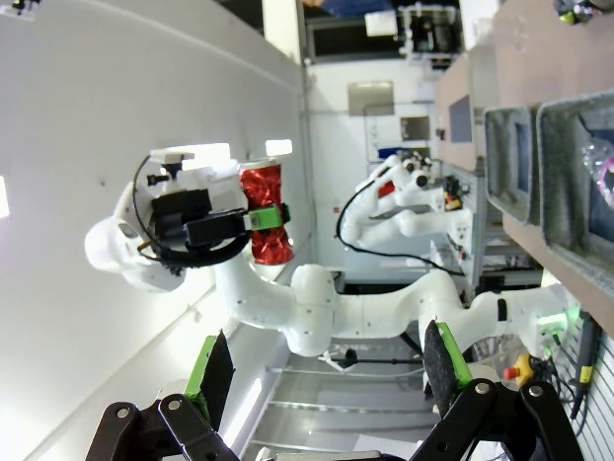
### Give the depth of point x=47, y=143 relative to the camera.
1.35 meters.

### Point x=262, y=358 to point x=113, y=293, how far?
2.37 meters.

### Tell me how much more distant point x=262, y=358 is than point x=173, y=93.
1.40 meters.

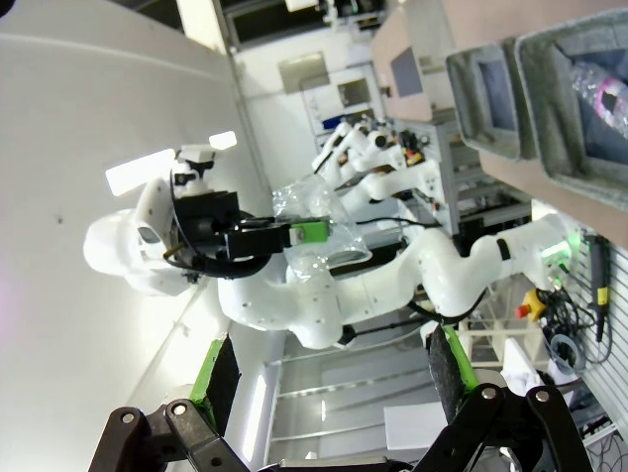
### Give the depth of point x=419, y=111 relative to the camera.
1.80 meters.

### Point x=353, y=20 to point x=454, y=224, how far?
4.15 meters.

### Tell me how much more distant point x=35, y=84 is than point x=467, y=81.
0.66 meters.

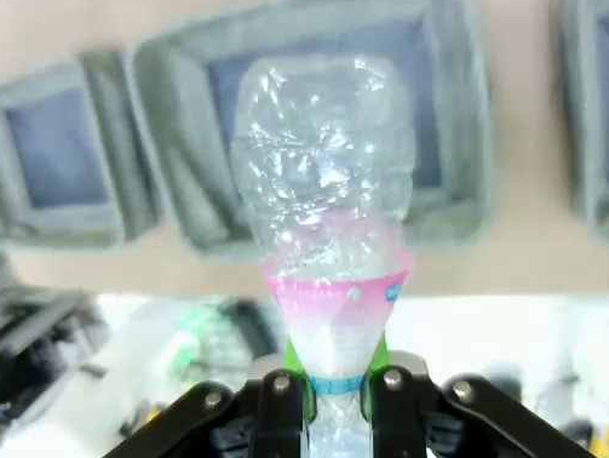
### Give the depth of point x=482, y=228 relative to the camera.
0.34 meters.

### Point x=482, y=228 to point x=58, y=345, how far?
2.38 meters.

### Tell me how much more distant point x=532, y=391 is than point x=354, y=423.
0.53 meters.

